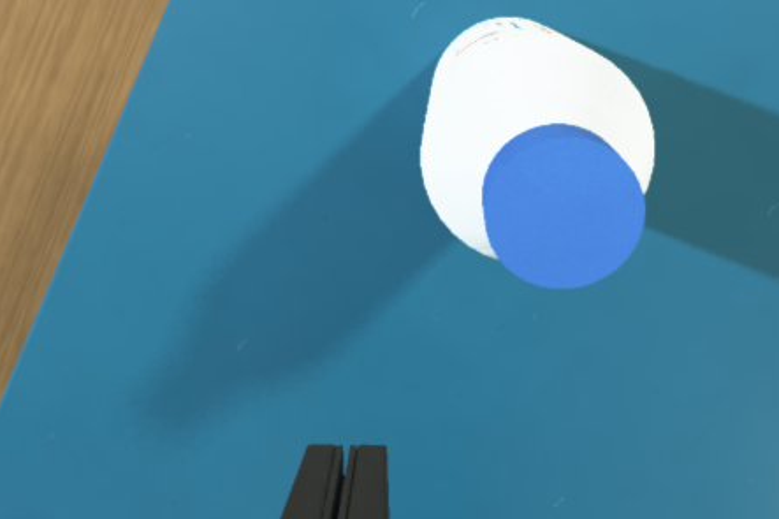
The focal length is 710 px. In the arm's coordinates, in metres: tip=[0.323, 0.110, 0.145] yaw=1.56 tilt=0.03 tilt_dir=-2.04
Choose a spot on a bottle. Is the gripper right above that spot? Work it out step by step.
Bottle: at (544, 173)
Where the gripper would land: (410, 184)
Error right in the picture ≈ 0.033 m
Error up in the picture ≈ 0.045 m
Picture right, in the arm's axes = (cos(yaw), sin(yaw)) = (cos(1.56), sin(1.56)) = (0.011, 1.000)
Picture up, in the arm's axes = (-sin(yaw), cos(yaw)) = (-1.000, 0.011)
Move = error right × picture right + error up × picture up = 0.033 × (0.011, 1.000) + 0.045 × (-1.000, 0.011) = (-0.045, 0.033) m
New position = tip + move = (0.323, 0.110) + (-0.045, 0.033) = (0.278, 0.143) m
Distance to move = √((-0.045)² + 0.033²) = 0.056 m
Lined up (within 0.02 m)? 0.056 ≥ 0.02, so no
